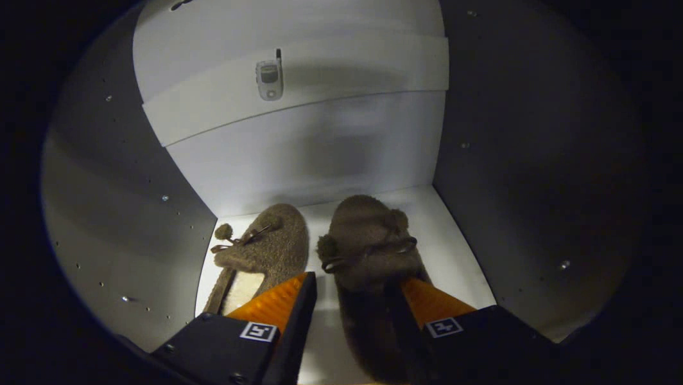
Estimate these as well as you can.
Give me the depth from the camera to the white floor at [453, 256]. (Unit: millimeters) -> 198
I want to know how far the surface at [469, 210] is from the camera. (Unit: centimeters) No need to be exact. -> 20
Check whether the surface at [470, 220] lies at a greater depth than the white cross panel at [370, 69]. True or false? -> True
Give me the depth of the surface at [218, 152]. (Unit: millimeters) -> 208
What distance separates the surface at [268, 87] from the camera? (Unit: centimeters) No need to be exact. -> 16
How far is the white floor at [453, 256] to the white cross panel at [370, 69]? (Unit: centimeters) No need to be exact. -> 23
